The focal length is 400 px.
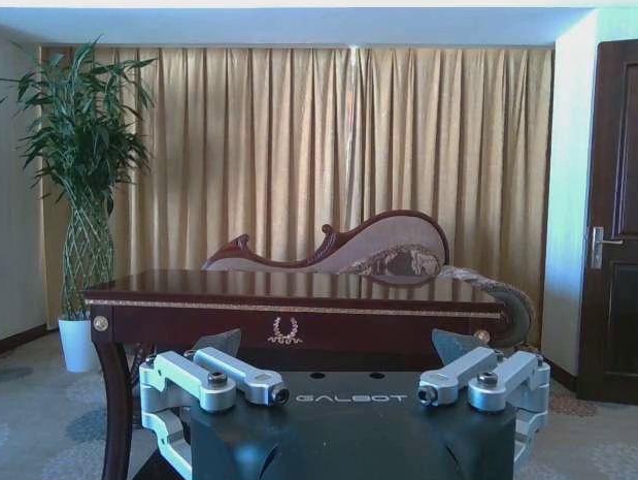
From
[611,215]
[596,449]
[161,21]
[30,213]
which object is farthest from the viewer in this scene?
[30,213]

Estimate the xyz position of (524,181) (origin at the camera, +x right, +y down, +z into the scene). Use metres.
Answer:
(1.634, -0.468, 3.202)

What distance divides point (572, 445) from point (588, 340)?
0.704 metres

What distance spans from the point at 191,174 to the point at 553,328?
9.547 ft

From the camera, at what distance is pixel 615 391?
2.272 m

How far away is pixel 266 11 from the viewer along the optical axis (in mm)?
2474

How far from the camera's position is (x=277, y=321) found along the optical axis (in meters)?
1.128

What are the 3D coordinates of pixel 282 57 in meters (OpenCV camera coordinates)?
(-0.285, -1.450, 3.207)

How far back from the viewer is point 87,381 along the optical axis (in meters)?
2.447

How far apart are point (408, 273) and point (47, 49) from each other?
3.288 metres

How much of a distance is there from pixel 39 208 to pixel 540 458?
379.7 centimetres

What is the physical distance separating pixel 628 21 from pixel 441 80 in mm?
1189

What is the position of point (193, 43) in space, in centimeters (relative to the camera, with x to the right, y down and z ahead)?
(-98.0, -153.0, 314.2)

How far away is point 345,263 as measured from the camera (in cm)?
264.9

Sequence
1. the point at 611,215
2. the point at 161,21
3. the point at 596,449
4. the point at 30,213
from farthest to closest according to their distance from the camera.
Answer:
the point at 30,213 → the point at 161,21 → the point at 611,215 → the point at 596,449

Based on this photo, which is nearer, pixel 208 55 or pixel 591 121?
pixel 591 121

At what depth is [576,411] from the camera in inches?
85.91

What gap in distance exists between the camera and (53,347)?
9.918 ft

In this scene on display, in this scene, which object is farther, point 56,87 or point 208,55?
point 208,55

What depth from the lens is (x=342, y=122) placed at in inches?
126.24

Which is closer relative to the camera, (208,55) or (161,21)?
(161,21)

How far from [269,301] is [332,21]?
2.177 meters

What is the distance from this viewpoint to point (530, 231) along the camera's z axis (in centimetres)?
320.4
